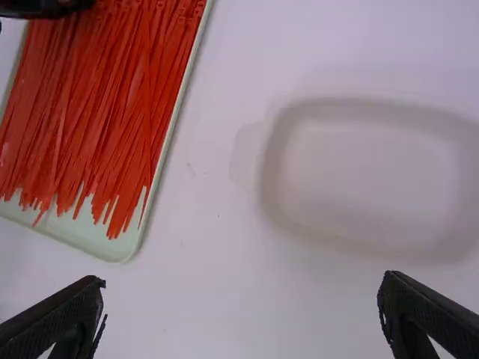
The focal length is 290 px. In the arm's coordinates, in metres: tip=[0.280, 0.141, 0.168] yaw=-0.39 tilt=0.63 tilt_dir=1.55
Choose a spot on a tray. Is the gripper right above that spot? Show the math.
Tray: pixel (111, 242)
Spot straight below the gripper: (296, 243)
Offset right in the picture ≈ -0.211 m
Offset up in the picture ≈ -0.001 m
Picture right, in the arm's axes = (cos(yaw), sin(yaw)) = (cos(-0.39), sin(-0.39)) = (0.925, -0.380)
Picture up, in the arm's axes = (-sin(yaw), cos(yaw)) = (0.380, 0.925)
Move = offset right * picture right + offset up * picture up = -0.211 * (0.925, -0.380) + (-0.001) * (0.380, 0.925) = (-0.196, 0.079) m
Target = tip + move = (0.280, 0.141) + (-0.196, 0.079) = (0.084, 0.220) m
Length of the move = sqrt((-0.196)^2 + 0.079^2) = 0.211 m
Lined up (within 0.02 m)? 0.211 >= 0.02, so no
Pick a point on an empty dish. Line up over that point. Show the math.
Empty dish: pixel (358, 180)
Spot straight below the gripper: (296, 243)
Offset right in the picture ≈ 0.061 m
Offset up in the picture ≈ 0.059 m
Picture right, in the arm's axes = (cos(yaw), sin(yaw)) = (cos(-0.39), sin(-0.39)) = (0.925, -0.380)
Picture up, in the arm's axes = (-sin(yaw), cos(yaw)) = (0.380, 0.925)
Move = offset right * picture right + offset up * picture up = 0.061 * (0.925, -0.380) + 0.059 * (0.380, 0.925) = (0.079, 0.031) m
Target = tip + move = (0.280, 0.141) + (0.079, 0.031) = (0.359, 0.172) m
Length of the move = sqrt(0.079^2 + 0.031^2) = 0.085 m
Lined up before the move (within 0.02 m)? 0.085 >= 0.02, so no
